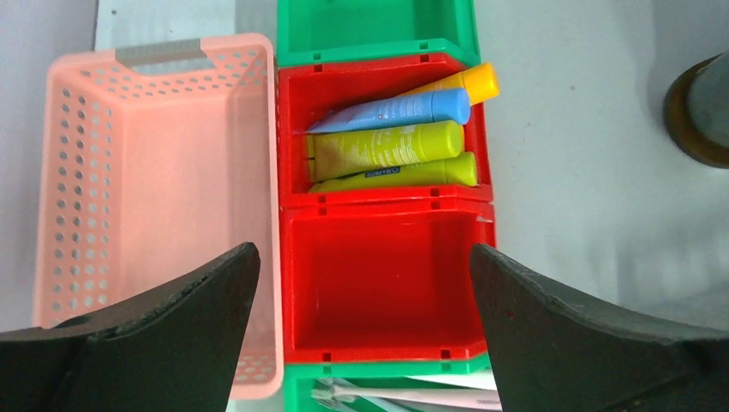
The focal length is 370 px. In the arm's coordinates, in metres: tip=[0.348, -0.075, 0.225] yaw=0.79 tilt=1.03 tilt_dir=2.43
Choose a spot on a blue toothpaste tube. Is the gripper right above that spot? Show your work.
Blue toothpaste tube: pixel (444, 105)
Where the gripper would land: (389, 259)
Error right in the picture ≈ 0.048 m
Error up in the picture ≈ 0.116 m
Picture right, in the arm's axes = (cos(yaw), sin(yaw)) = (cos(0.79), sin(0.79)) = (0.704, 0.710)
Picture up, in the arm's axes = (-sin(yaw), cos(yaw)) = (-0.710, 0.704)
Move = error right × picture right + error up × picture up = 0.048 × (0.704, 0.710) + 0.116 × (-0.710, 0.704) = (-0.049, 0.116) m
Target = tip + move = (0.348, -0.075) + (-0.049, 0.116) = (0.299, 0.041) m
Distance to move = √((-0.049)² + 0.116²) = 0.126 m
Lined up (within 0.02 m)? 0.126 ≥ 0.02, so no
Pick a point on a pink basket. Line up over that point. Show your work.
Pink basket: pixel (158, 186)
Where the gripper would land: (389, 259)
Error right in the picture ≈ -0.244 m
Error up in the picture ≈ 0.077 m
Picture right, in the arm's axes = (cos(yaw), sin(yaw)) = (cos(0.79), sin(0.79)) = (0.704, 0.710)
Picture up, in the arm's axes = (-sin(yaw), cos(yaw)) = (-0.710, 0.704)
Move = error right × picture right + error up × picture up = -0.244 × (0.704, 0.710) + 0.077 × (-0.710, 0.704) = (-0.226, -0.119) m
Target = tip + move = (0.348, -0.075) + (-0.226, -0.119) = (0.122, -0.194) m
Distance to move = √((-0.226)² + (-0.119)²) = 0.255 m
Already lined up (within 0.02 m)? 0.255 ≥ 0.02, so no
